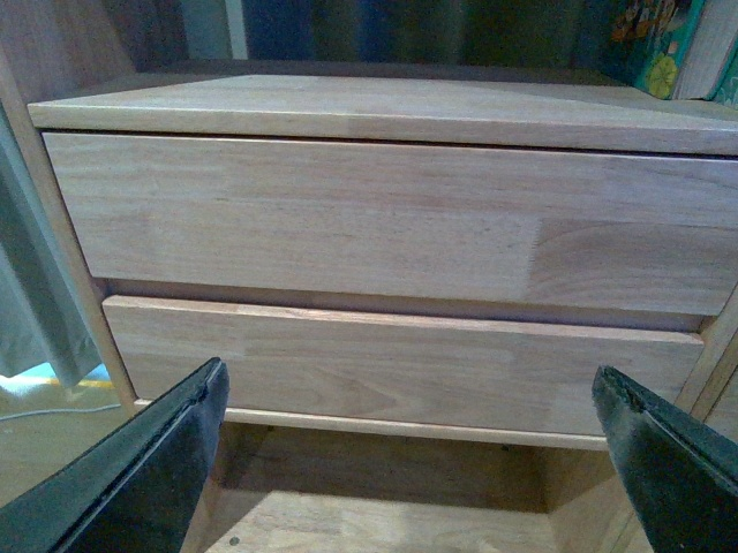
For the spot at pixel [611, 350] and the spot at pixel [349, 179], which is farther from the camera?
The spot at pixel [611, 350], it's more distant.
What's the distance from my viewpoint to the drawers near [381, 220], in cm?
36.3 centimeters or so.
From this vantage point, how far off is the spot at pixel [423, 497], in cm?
The depth is 74.5 centimeters.
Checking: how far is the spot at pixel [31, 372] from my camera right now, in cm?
Close to 105.5 centimeters.
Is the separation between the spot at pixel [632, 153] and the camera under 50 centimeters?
Yes
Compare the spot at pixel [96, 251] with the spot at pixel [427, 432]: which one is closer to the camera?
The spot at pixel [96, 251] is nearer.
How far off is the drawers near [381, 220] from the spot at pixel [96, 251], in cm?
I get 25.4 centimeters.
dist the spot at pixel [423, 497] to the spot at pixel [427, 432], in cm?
It comes to 32.7 centimeters.
